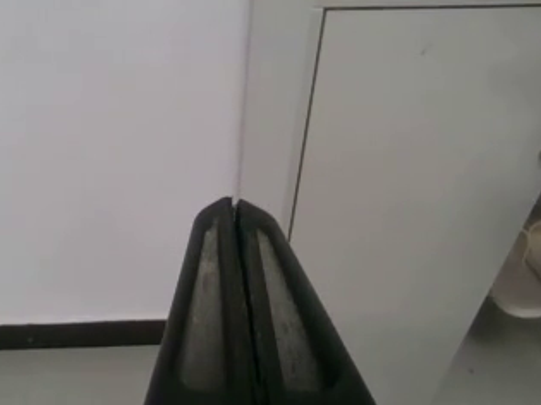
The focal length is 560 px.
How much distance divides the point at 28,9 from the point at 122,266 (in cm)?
50.1

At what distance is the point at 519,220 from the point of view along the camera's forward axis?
0.697m

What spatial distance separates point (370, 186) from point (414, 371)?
40.4 cm

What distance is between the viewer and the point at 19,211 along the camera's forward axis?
3.056 feet

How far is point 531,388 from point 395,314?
470mm

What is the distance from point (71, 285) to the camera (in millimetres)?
1065

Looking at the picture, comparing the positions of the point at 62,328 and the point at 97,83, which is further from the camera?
the point at 62,328

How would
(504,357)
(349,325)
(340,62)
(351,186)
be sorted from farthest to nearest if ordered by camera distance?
(504,357) > (349,325) > (351,186) > (340,62)

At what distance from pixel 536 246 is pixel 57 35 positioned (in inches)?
31.73

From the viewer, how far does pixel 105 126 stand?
86.3 cm

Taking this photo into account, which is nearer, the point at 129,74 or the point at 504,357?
the point at 129,74

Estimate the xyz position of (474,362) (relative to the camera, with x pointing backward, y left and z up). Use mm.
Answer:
(-1098, -376, -303)

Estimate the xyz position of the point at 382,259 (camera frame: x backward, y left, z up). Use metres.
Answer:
(-0.694, -0.129, -0.070)

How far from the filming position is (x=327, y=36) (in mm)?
496

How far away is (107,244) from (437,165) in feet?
2.066

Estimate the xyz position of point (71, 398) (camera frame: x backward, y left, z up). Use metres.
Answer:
(-1.076, 0.406, -0.401)

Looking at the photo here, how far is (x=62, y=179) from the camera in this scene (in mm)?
908

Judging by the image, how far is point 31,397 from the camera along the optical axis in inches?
41.98

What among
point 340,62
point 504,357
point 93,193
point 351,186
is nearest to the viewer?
point 340,62

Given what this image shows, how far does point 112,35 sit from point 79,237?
1.265 feet

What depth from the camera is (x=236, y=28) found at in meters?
0.809

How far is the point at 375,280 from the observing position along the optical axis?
0.716 m

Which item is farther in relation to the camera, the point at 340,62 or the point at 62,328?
the point at 62,328
